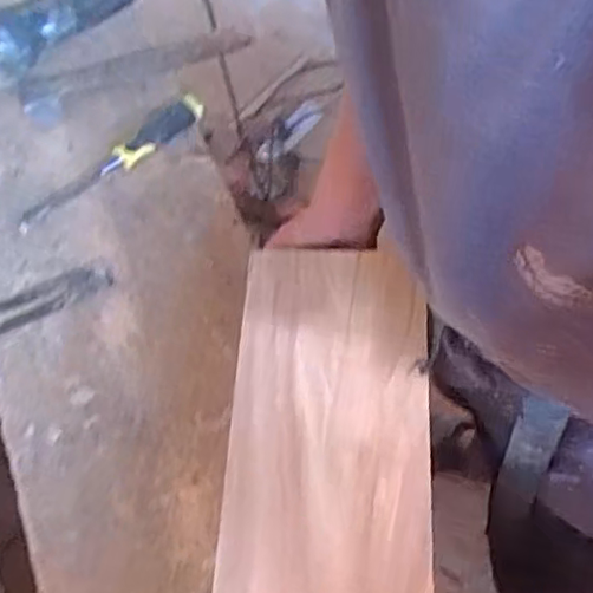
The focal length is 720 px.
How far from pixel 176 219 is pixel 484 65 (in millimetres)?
658

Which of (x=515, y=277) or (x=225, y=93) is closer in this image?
(x=515, y=277)

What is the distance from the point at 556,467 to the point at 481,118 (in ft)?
1.24

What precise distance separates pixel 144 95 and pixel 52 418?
0.43 m

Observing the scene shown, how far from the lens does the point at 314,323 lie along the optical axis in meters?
0.59

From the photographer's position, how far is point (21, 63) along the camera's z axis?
3.047 feet

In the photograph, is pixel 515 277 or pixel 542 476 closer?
pixel 515 277

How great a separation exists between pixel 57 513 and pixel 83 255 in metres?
0.29

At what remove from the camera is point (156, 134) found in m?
0.90

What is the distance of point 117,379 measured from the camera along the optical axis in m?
0.75

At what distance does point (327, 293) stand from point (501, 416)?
171 mm

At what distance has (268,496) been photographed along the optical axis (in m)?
0.52

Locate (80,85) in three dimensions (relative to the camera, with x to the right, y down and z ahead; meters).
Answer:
(-0.272, -0.266, 0.929)

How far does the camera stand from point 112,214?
851 mm

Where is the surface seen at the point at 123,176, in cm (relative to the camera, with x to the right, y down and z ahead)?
(-20.6, -14.2, 87.2)

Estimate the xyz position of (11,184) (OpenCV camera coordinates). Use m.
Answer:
(-0.340, -0.133, 0.877)

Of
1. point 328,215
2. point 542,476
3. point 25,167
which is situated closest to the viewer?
point 542,476

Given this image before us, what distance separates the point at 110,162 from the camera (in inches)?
33.75

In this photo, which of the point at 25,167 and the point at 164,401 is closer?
the point at 164,401

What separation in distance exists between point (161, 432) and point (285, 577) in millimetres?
260

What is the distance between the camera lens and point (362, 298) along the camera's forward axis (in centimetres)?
60.0

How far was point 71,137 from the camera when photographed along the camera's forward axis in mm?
902

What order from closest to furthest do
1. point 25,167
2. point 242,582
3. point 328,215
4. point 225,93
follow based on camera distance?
point 242,582 → point 328,215 → point 25,167 → point 225,93
